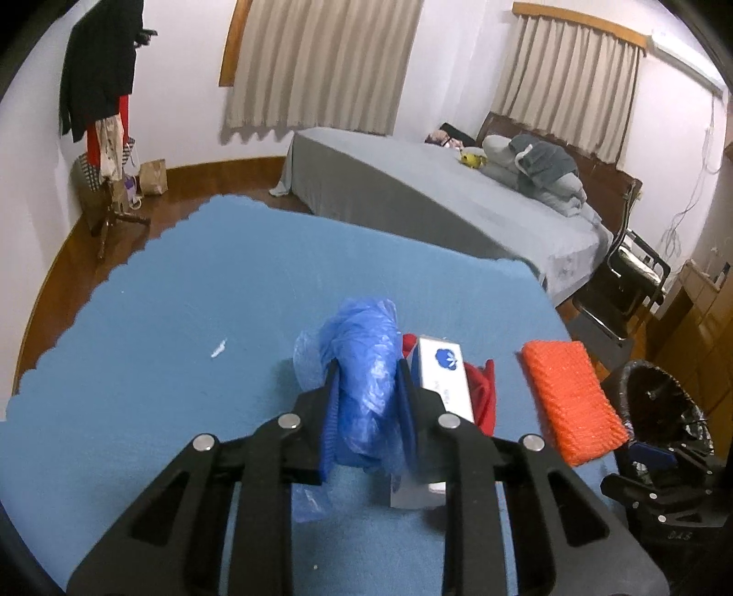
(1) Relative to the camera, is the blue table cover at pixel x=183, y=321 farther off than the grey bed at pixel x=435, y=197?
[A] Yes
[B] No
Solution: [B]
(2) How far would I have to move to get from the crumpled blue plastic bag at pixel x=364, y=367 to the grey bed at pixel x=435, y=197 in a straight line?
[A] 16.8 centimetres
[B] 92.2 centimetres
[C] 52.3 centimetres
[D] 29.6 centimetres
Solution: [B]
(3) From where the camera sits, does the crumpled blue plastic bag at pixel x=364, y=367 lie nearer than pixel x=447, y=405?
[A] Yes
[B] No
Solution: [A]
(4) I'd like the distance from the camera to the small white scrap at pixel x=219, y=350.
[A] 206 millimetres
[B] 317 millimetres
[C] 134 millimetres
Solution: [A]
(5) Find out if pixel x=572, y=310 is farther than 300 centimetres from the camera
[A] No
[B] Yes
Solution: [A]
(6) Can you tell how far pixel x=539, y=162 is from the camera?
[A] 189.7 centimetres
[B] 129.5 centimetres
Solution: [B]
